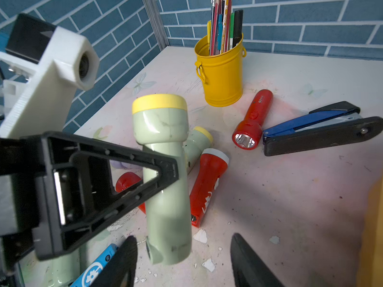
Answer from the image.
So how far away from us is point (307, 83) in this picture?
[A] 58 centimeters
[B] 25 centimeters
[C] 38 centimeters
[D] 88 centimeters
[C] 38 centimeters
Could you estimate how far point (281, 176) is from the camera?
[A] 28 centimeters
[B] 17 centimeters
[A] 28 centimeters
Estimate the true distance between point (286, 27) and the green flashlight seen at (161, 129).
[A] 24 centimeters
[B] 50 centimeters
[B] 50 centimeters
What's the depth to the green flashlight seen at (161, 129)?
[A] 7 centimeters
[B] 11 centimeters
[B] 11 centimeters
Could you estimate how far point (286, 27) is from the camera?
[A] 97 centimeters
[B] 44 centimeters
[B] 44 centimeters
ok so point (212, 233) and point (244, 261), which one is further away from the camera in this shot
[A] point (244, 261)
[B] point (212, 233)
[B] point (212, 233)
